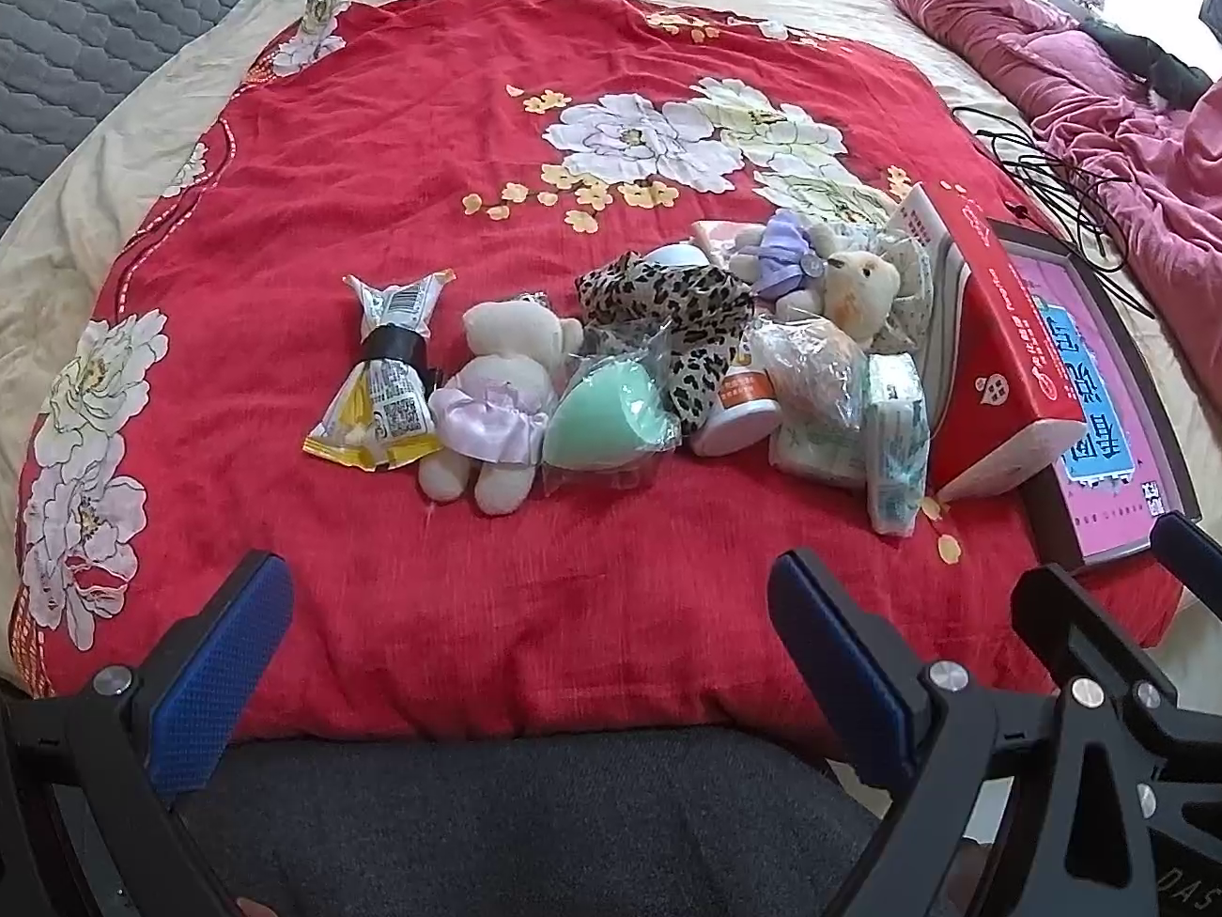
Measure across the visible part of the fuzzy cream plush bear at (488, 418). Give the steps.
Physical size ≈ 9.8 cm
Edge pixels: (462, 495), (530, 301)
Size in the image = √((530 - 462)² + (495 - 301)²) = 206 px
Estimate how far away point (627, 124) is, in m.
0.457
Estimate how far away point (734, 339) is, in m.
0.264
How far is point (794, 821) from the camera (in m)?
0.159
